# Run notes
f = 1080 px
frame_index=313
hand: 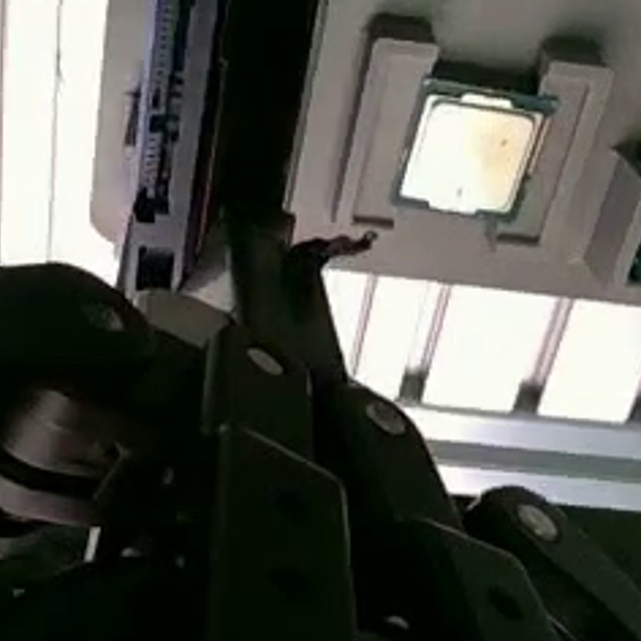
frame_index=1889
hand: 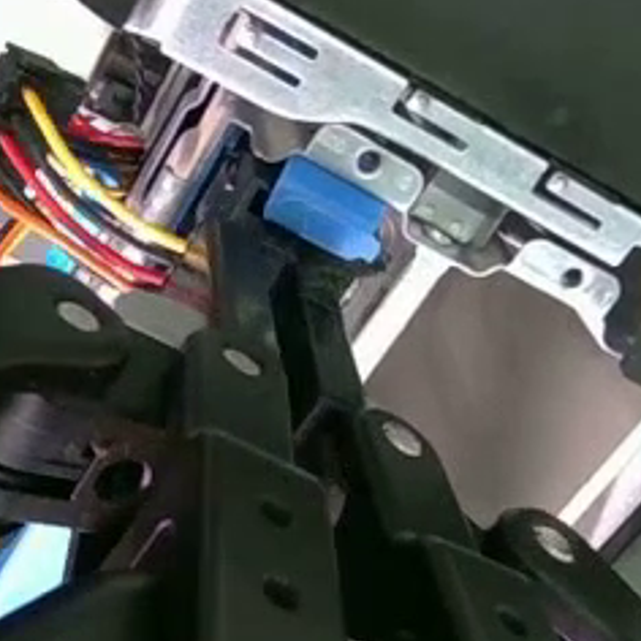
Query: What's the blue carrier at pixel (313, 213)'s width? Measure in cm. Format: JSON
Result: {"estimate_cm": 1.1}
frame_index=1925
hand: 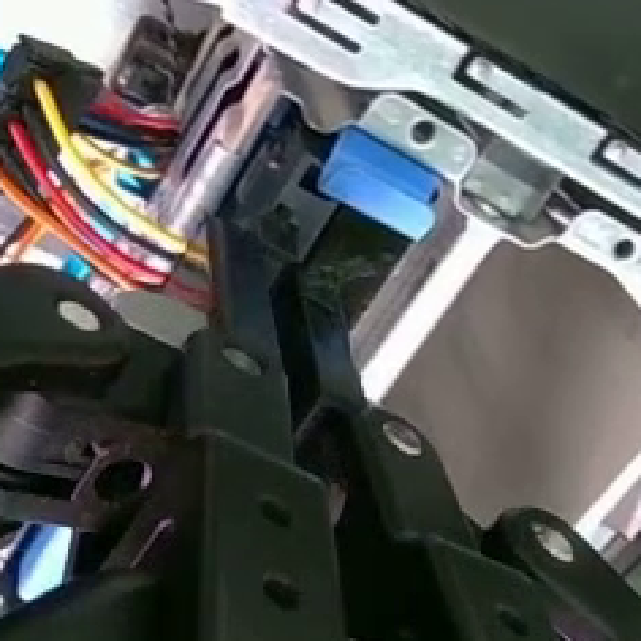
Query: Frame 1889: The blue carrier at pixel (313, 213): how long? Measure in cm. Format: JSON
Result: {"estimate_cm": 1.7}
